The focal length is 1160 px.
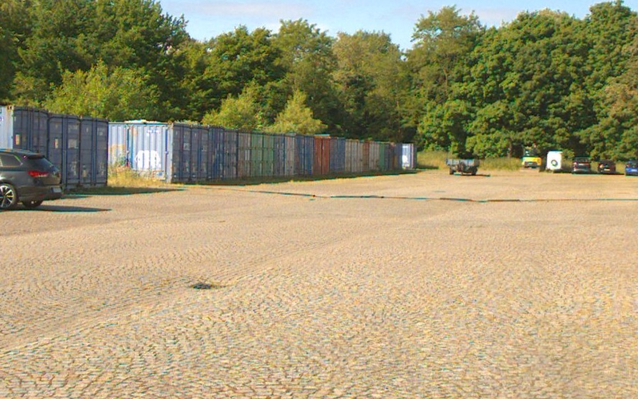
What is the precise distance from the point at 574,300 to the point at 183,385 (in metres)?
5.88

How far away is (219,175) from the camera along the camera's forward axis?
57.6 metres

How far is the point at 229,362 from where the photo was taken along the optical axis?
343 inches

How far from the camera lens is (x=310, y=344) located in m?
9.61

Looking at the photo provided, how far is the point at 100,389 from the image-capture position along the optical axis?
7.69 meters

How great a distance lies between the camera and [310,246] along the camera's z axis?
20946 millimetres

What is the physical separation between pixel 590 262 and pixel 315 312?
6852 mm

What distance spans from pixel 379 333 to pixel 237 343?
1276mm

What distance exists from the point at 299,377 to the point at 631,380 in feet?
7.26

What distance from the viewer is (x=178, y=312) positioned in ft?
38.6

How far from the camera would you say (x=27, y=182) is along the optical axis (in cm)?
2825

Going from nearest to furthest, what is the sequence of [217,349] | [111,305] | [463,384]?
[463,384] → [217,349] → [111,305]

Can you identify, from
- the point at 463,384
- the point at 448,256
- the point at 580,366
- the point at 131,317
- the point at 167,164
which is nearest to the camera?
the point at 463,384

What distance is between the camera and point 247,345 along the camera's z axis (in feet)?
31.4

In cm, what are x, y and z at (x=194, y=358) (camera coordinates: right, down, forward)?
(-96, 116, 897)

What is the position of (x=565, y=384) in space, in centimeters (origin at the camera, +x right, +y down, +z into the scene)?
(164, 117, 793)

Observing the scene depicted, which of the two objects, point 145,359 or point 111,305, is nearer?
point 145,359

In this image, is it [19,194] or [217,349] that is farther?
[19,194]

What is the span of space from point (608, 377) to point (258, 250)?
11.8 meters

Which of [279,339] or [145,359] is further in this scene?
[279,339]

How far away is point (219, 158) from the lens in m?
57.6

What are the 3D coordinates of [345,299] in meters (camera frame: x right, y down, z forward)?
(0.28, 1.04, 12.78)

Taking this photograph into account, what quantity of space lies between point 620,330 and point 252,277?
20.8 ft
